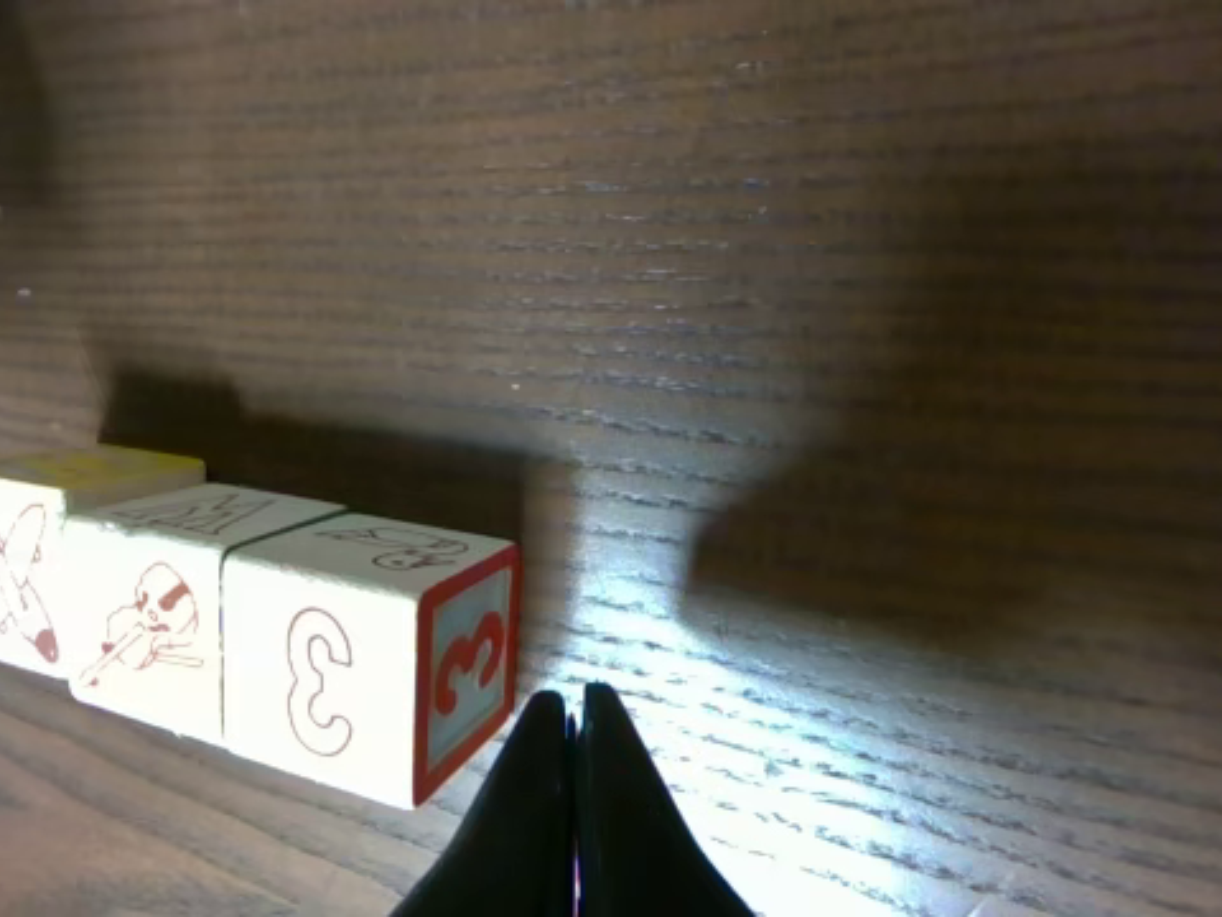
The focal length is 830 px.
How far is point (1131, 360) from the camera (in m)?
0.092
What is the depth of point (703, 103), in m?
0.106
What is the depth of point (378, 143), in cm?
12.4
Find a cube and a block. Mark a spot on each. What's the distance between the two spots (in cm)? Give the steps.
Cube: pixel (154, 543), depth ≈ 11.0 cm
Block: pixel (370, 599), depth ≈ 9.9 cm
Offset in the image plane ≈ 3.2 cm
Depth offset = 11.0 - 9.9 = 1.1 cm
Straight-line distance = sqrt(offset in the image plane^2 + depth offset^2) = sqrt(3.2^2 + 1.1^2) = 3.4 cm
